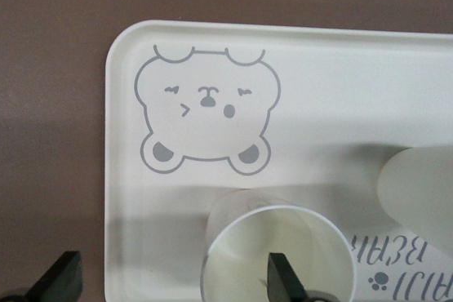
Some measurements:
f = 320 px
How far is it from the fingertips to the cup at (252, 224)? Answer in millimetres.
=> 88 millimetres
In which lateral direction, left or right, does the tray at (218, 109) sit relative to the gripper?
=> right
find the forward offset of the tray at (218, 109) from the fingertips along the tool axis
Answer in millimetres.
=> 70 millimetres
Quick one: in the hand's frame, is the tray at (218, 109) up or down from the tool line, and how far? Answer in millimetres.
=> 86 millimetres up
